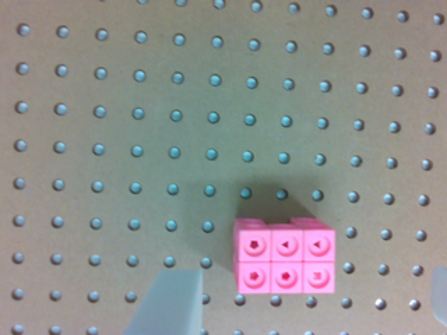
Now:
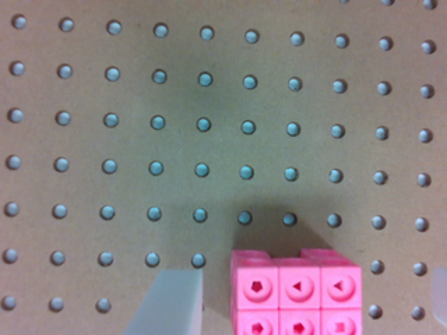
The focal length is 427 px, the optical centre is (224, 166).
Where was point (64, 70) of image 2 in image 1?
[100, 72]
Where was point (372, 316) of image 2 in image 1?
[346, 271]
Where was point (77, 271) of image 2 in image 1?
[112, 234]
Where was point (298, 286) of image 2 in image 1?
[286, 244]
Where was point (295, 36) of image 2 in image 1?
[289, 45]
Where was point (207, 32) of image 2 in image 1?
[217, 41]
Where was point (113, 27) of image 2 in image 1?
[140, 36]
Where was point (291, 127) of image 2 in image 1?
[284, 120]
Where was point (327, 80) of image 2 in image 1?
[315, 81]
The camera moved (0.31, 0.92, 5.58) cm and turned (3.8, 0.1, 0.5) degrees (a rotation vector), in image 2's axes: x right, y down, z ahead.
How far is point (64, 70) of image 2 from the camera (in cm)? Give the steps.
Same point in image 1: (100, 72)
Lens distortion: small
Corrected for the turn = (100, 72) rotated by (-3.8, -0.1, -0.5) degrees = (100, 102)
Disparity in x = 100 - 64 = 36 px
Pixels from centre = 100 - 224 = -124 px
Depth = (focal length × move right - pixels from centre × move ahead) / disparity = (427 × 0.31 - (-124) × 5.58) / 36 = (132.37 - (-691.92)) / 36 = 824.29 / 36 = 22.9 cm
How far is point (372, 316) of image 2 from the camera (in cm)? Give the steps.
Same point in image 1: (346, 271)
Lens distortion: small
Corrected for the turn = (346, 271) rotated by (-3.8, -0.1, -0.5) degrees = (349, 300)
Disparity in x = 349 - 372 = -23 px
Pixels from centre = 349 - 224 = 125 px
Depth = (focal length × move right - pixels from centre × move ahead) / disparity = (427 × 0.31 - 125 × 5.58) / (-23) = (132.37 - 697.5) / (-23) = -565.13 / (-23) = 24.6 cm
